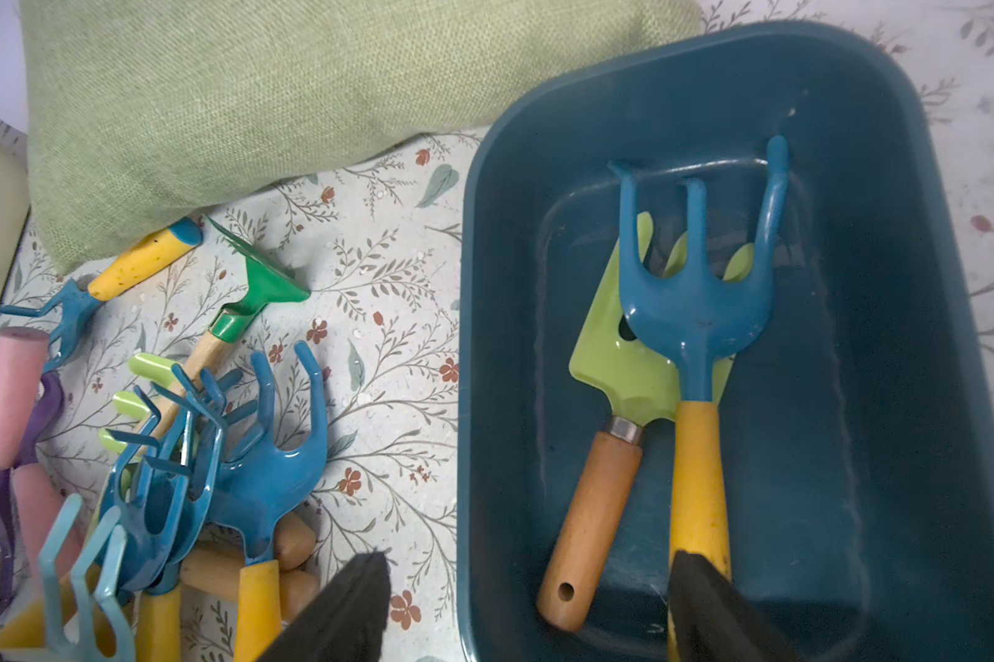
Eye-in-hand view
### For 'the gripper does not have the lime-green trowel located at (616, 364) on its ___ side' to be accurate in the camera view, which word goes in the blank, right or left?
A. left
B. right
A.

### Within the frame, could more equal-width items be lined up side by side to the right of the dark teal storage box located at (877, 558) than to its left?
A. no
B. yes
A.

